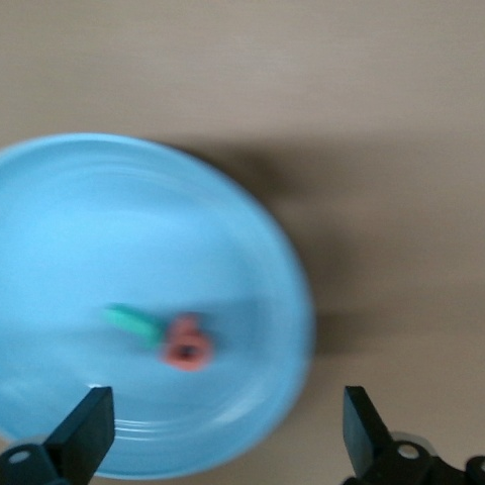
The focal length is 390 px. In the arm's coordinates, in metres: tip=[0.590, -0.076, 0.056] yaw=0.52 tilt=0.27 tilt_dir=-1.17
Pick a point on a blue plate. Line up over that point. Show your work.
Blue plate: at (66, 226)
Spot straight below the gripper: (239, 323)
Gap right in the image: about -0.089 m
Gap up in the image: about 0.056 m
Image right, in the arm's axes = (cos(yaw), sin(yaw)) = (cos(0.52), sin(0.52)) = (0.868, 0.497)
Image up, in the arm's axes = (-sin(yaw), cos(yaw)) = (-0.497, 0.868)
Move = gap right * image right + gap up * image up = -0.089 * (0.868, 0.497) + 0.056 * (-0.497, 0.868) = (-0.105, 0.004) m
Goal = tip + move = (0.590, -0.076) + (-0.105, 0.004) = (0.485, -0.072) m
Length of the move = sqrt((-0.105)^2 + 0.004^2) = 0.105 m
Lined up to begin with (within 0.02 m)? 0.105 >= 0.02, so no
